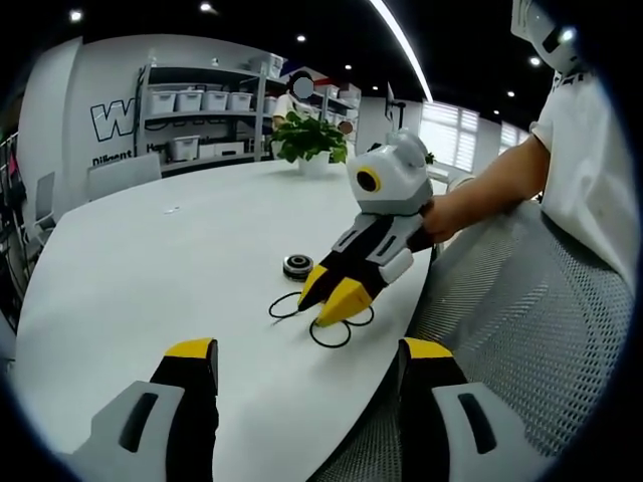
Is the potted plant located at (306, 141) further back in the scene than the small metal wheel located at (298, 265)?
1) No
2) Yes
2
